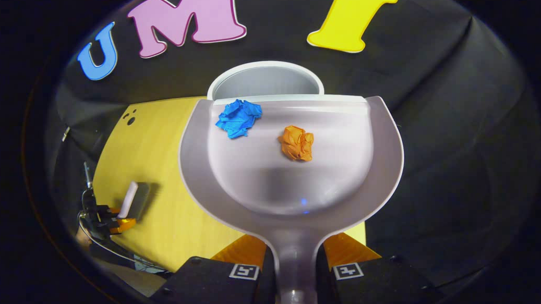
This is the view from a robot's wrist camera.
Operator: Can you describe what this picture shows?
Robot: A gripper holds a dustpan carrying two crumpled wads over a yellow surface, with a round container just beyond it and colourful letters on a dark background.
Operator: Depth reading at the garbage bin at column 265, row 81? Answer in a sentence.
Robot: The camera is separated from the garbage bin at column 265, row 81 by 0.386 m.
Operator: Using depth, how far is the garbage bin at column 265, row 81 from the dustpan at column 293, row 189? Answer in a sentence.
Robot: A string stretched from the garbage bin at column 265, row 81 to the dustpan at column 293, row 189 would measure 0.335 m.
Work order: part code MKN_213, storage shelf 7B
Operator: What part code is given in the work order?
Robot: MKN_213
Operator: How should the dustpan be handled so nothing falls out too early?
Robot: Grip it firmly by the handle and keep it level until it is time to tip it.
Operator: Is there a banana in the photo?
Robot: No, there is no banana in view.
